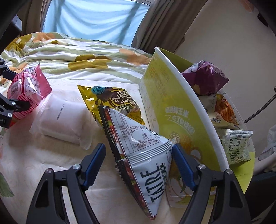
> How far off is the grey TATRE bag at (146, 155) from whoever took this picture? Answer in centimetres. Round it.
About 9 cm from the camera.
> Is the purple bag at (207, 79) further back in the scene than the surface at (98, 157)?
Yes
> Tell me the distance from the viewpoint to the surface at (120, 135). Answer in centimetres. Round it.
About 9 cm.
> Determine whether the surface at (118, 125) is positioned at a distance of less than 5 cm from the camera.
No
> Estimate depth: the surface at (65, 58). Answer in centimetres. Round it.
The depth is 49 cm.
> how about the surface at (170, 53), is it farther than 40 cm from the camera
No
